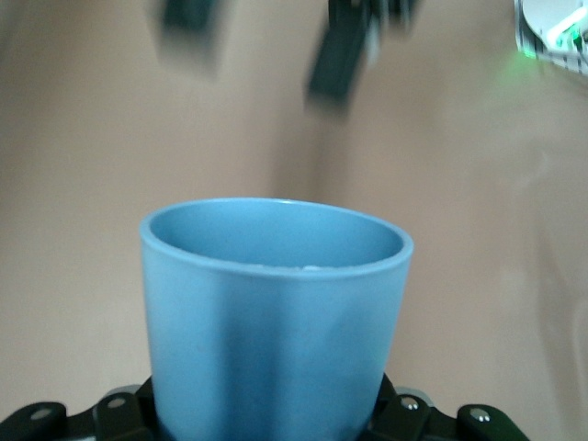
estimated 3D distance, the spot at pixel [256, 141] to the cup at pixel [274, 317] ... 50.7 cm.
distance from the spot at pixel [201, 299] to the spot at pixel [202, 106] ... 52.9 cm.
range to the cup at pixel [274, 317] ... 7.8 cm.
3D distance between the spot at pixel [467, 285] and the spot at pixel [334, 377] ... 56.7 cm.
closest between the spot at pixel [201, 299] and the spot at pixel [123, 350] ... The spot at pixel [201, 299].
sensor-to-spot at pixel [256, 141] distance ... 55.9 cm.
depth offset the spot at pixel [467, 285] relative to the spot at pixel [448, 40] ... -13.3 cm.
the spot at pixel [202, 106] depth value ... 55.2 cm.
